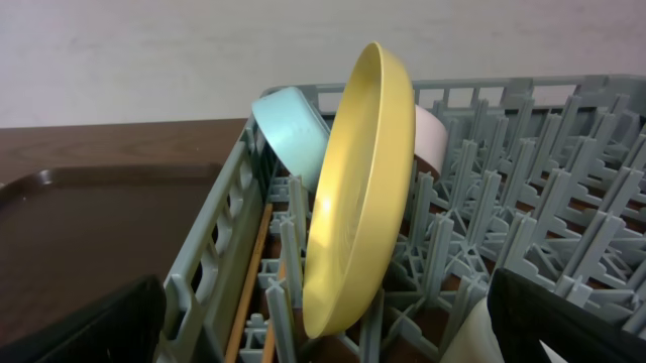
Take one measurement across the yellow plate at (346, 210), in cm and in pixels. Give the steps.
True span: about 14.2 cm
Edge pixels: (330, 333), (392, 55)
Span in pixels = sqrt((392 - 330)^2 + (333 - 55)^2) = 285 px
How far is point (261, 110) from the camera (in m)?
0.311
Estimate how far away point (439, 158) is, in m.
0.316
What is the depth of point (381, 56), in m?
0.166
